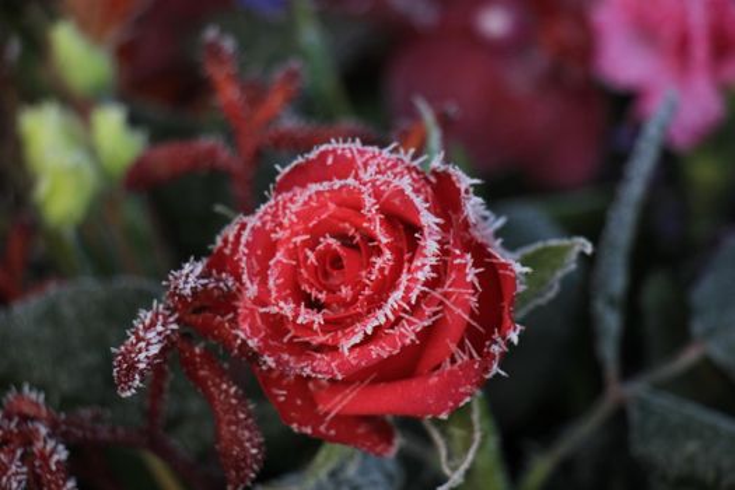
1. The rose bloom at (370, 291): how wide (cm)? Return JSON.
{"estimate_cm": 5.3}
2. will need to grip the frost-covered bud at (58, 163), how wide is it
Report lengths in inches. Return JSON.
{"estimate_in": 0.6}
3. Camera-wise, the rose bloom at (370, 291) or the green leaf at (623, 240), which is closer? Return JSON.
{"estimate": "rose bloom"}
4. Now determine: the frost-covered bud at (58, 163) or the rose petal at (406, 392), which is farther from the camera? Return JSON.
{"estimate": "frost-covered bud"}
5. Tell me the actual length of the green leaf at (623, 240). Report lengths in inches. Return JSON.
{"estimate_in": 2.4}
